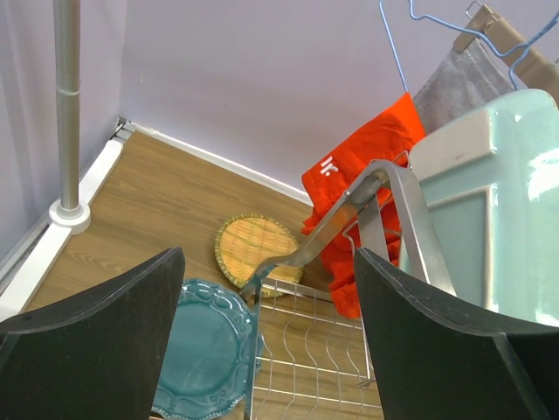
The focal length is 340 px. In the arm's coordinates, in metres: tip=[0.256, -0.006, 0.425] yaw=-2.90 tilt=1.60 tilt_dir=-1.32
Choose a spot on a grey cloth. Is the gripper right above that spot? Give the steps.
Grey cloth: at (466, 80)
Spot straight below the gripper: below the image
Offset right in the image ≈ 0.270 m
Offset up in the image ≈ 0.346 m
Image right, in the arm's axes = (cos(yaw), sin(yaw)) = (cos(-2.90), sin(-2.90)) = (-0.971, -0.239)
Image up, in the arm's axes = (-sin(yaw), cos(yaw)) = (0.239, -0.971)
Move = offset right × image right + offset up × image up = 0.270 × (-0.971, -0.239) + 0.346 × (0.239, -0.971) = (-0.179, -0.400) m
New position = tip + move = (0.256, -0.006) + (-0.179, -0.400) = (0.077, -0.406) m
Length of the move = √((-0.179)² + (-0.400)²) = 0.438 m
Lined up (within 0.02 m)? 0.438 ≥ 0.02, so no
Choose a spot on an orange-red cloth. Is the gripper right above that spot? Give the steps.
Orange-red cloth: at (393, 133)
Spot straight below the gripper: below the image
Offset right in the image ≈ 0.218 m
Offset up in the image ≈ 0.324 m
Image right, in the arm's axes = (cos(yaw), sin(yaw)) = (cos(-2.90), sin(-2.90)) = (-0.971, -0.239)
Image up, in the arm's axes = (-sin(yaw), cos(yaw)) = (0.239, -0.971)
Move = offset right × image right + offset up × image up = 0.218 × (-0.971, -0.239) + 0.324 × (0.239, -0.971) = (-0.134, -0.367) m
New position = tip + move = (0.256, -0.006) + (-0.134, -0.367) = (0.122, -0.373) m
Length of the move = √((-0.134)² + (-0.367)²) = 0.391 m
Lined up (within 0.02 m)? 0.391 ≥ 0.02, so no
